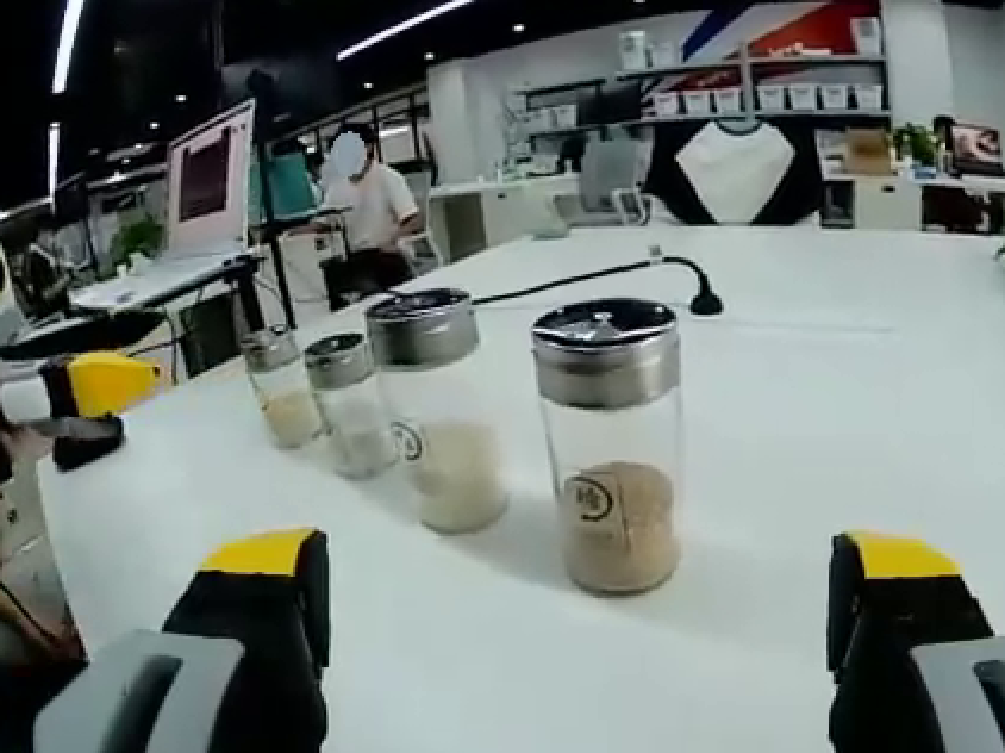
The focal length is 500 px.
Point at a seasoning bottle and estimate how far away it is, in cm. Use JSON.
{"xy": [608, 351], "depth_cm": 16.4}
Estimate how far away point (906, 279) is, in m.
0.578
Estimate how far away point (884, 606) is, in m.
0.068
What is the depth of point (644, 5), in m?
4.704
